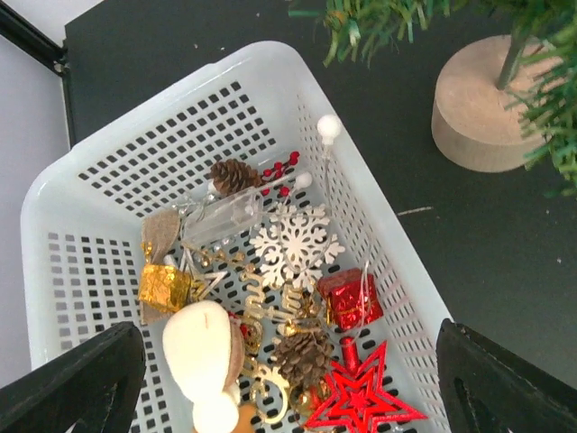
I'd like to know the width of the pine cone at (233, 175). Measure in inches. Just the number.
1.2
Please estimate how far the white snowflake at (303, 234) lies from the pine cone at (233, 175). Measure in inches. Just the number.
3.2
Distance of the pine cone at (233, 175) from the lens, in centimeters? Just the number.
31.8
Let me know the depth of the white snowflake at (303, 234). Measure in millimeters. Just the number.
319
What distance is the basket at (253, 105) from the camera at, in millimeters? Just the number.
302
